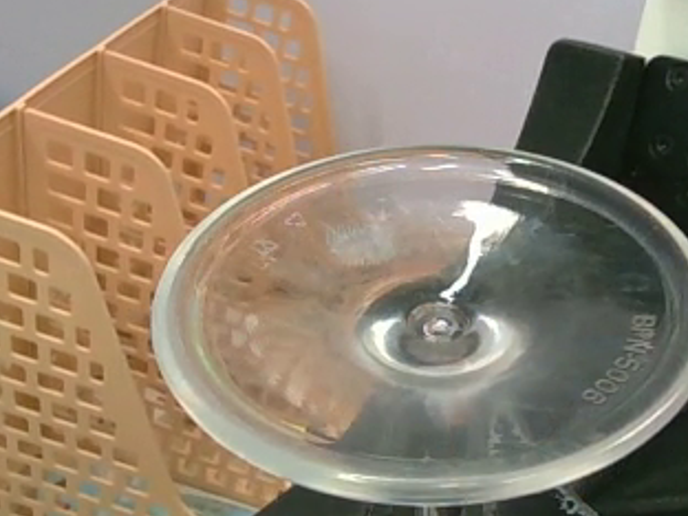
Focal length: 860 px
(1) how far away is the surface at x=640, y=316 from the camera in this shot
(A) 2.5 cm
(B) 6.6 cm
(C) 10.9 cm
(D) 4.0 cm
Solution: C
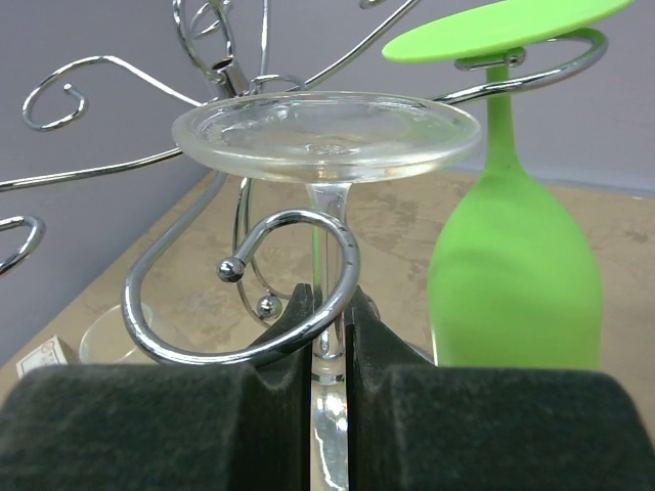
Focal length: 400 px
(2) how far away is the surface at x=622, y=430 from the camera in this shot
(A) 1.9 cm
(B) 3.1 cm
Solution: B
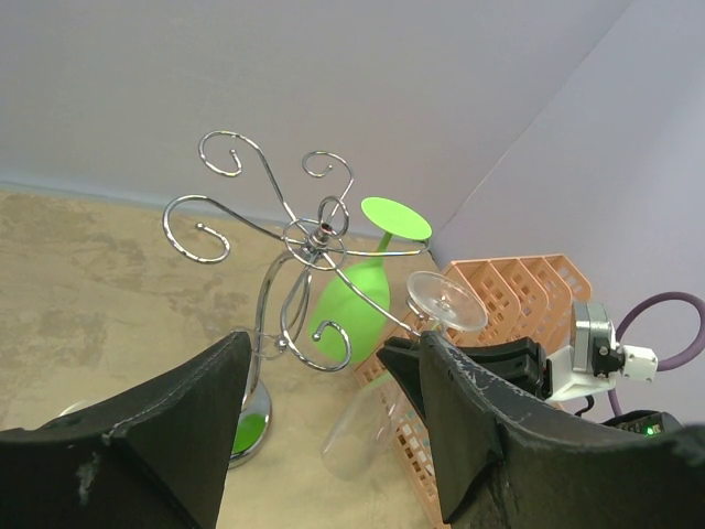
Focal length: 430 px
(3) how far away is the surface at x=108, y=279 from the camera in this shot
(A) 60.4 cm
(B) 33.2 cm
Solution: A
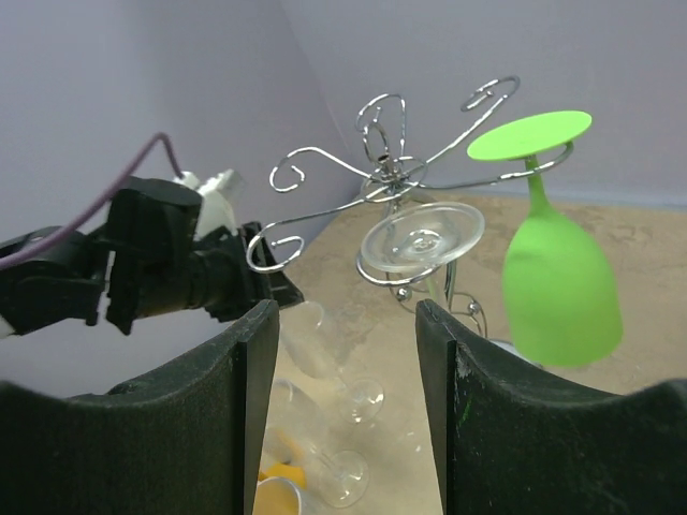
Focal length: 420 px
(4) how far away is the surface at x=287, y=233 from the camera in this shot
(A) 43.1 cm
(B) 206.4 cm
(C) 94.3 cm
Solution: C
